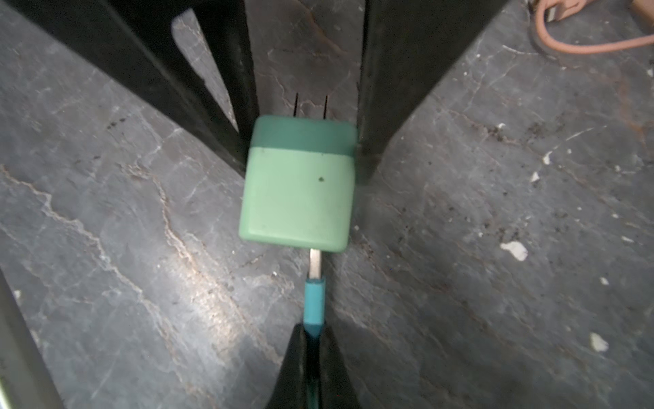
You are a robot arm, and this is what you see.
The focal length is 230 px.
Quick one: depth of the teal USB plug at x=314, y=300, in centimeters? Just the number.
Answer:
8.6
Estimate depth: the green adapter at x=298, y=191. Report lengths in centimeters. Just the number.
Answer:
8.1
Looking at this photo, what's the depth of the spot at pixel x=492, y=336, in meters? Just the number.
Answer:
0.103
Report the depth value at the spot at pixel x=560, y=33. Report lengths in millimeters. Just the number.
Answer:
137
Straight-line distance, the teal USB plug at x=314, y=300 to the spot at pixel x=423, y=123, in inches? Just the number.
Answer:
3.9
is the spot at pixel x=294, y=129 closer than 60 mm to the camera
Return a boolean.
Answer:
False
